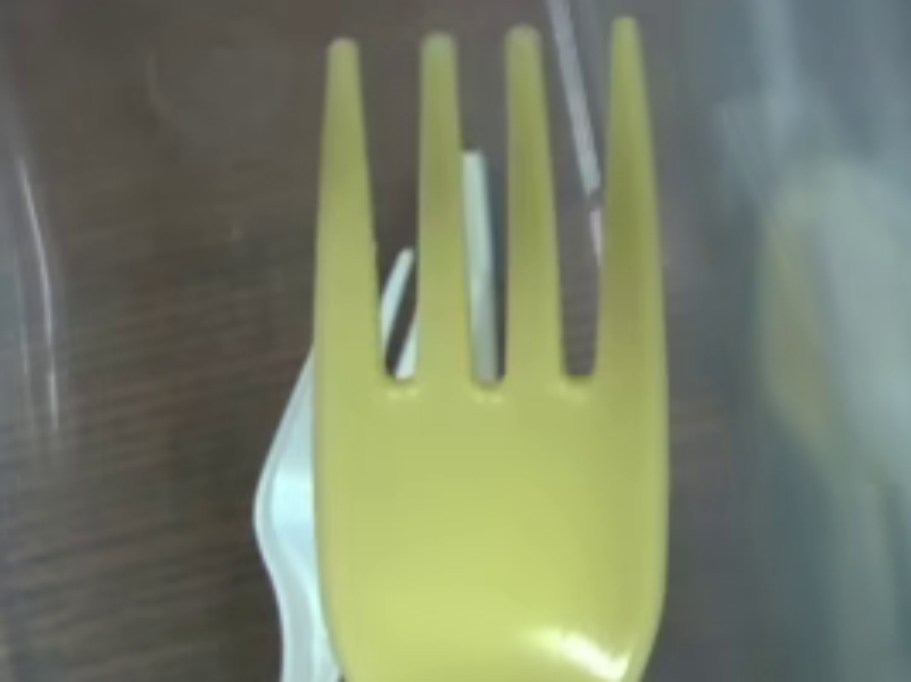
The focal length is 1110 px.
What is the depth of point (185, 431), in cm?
18.3
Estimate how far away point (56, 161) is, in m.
0.175
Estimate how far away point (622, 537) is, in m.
0.082
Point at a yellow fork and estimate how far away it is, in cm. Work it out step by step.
Position in the image: (493, 482)
Edge pixels: (319, 537), (663, 537)
Apparent span = 663 - 319 = 344 px
Actual span: about 2.7 cm
Depth = focal length * actual span / apparent span = 1110 * 2.7 / 344 = 8.7 cm
